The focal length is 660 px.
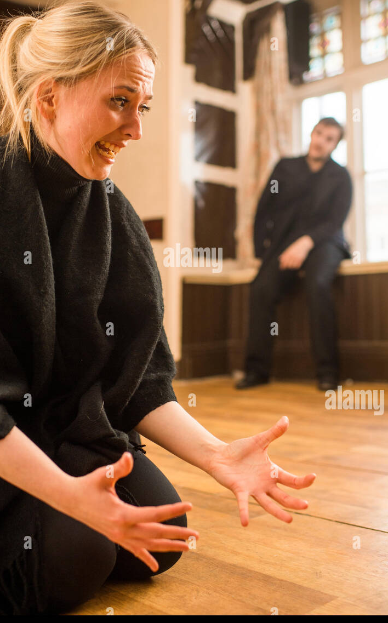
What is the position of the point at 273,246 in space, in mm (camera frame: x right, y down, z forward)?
(472, -384, 3896)

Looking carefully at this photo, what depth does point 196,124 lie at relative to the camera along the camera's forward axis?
14.2 feet

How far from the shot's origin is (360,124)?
446 cm

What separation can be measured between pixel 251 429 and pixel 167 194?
2143mm

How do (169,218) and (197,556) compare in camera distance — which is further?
(169,218)

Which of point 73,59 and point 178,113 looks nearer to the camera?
point 73,59

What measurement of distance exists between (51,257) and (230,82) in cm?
401

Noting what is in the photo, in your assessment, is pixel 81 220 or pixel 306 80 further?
pixel 306 80

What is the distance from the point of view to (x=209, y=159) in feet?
14.6

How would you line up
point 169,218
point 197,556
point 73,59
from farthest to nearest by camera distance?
point 169,218, point 197,556, point 73,59

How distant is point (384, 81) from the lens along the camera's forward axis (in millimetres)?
4340

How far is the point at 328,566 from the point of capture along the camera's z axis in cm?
108

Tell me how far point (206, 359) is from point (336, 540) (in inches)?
120

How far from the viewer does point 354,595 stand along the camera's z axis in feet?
3.16

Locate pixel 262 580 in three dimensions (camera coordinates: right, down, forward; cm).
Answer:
(10, 41, 102)

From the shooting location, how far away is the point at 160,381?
1102 millimetres

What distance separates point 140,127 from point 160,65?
0.19 metres

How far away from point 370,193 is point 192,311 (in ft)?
4.76

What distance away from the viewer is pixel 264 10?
4.59m

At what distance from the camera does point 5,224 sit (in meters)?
0.92

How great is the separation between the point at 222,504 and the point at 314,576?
45 centimetres

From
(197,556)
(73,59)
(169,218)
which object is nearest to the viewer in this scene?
(73,59)

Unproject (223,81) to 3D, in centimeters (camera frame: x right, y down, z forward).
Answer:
(21, -161, 457)
